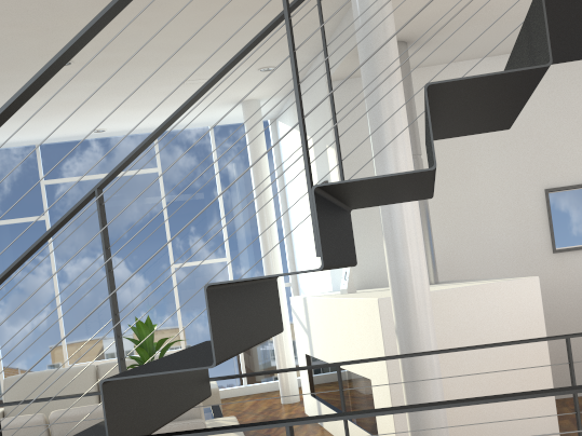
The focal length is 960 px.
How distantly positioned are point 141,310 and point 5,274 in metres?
5.52

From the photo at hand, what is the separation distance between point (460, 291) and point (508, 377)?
0.44m

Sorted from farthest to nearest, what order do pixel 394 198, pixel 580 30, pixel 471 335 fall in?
pixel 471 335, pixel 394 198, pixel 580 30

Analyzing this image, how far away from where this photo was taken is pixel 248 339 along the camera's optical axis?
230cm

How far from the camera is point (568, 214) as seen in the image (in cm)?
607

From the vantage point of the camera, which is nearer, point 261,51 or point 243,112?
point 261,51

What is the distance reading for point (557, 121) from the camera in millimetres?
6015

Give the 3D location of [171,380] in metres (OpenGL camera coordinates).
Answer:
(-0.31, -0.42, -2.46)

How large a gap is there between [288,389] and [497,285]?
3507 mm

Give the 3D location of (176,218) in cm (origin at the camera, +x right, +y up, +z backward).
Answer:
(-101, -1, -850)

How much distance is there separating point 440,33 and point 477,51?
66cm

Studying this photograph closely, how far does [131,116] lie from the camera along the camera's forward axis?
25.0 feet

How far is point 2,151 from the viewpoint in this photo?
8.33 meters

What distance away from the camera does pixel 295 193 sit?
803 centimetres

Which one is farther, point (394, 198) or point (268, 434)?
point (268, 434)

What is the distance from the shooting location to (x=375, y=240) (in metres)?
6.15

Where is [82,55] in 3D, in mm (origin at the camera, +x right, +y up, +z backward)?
(-1193, 928, -5588)

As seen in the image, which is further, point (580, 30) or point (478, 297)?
point (478, 297)

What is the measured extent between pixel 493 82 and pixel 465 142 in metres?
4.19

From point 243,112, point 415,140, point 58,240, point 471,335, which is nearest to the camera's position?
point 471,335

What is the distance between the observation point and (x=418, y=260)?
11.4 ft

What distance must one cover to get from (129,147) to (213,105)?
123 centimetres

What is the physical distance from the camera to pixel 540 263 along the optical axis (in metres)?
5.99
